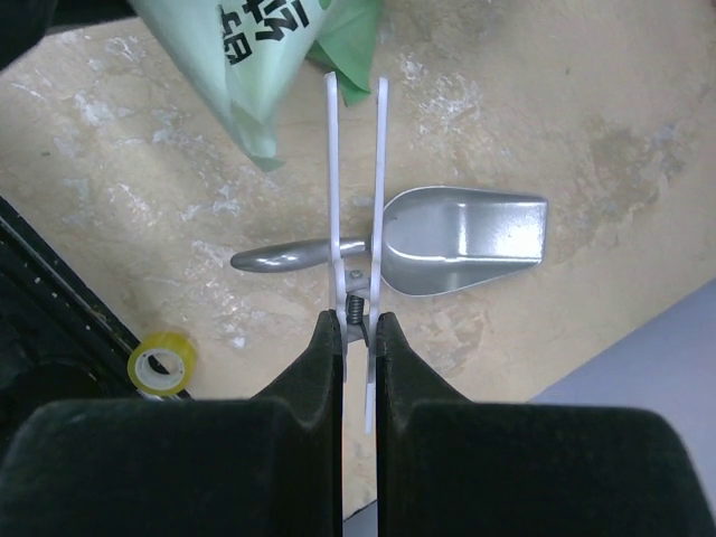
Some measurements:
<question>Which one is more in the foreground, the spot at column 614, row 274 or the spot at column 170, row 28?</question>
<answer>The spot at column 170, row 28.</answer>
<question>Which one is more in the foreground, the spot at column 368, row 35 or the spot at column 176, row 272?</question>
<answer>The spot at column 368, row 35.</answer>
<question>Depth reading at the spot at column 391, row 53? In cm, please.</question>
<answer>Looks like 31.0cm.</answer>
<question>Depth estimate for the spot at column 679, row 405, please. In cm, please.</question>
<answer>Roughly 36.8cm from the viewpoint.</answer>
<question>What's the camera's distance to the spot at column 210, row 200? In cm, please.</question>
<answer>Its depth is about 32.1cm.</answer>
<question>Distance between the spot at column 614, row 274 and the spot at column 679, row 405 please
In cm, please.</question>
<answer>Looks like 12.1cm.</answer>
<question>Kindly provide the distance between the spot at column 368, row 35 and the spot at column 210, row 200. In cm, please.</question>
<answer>They're about 15.8cm apart.</answer>
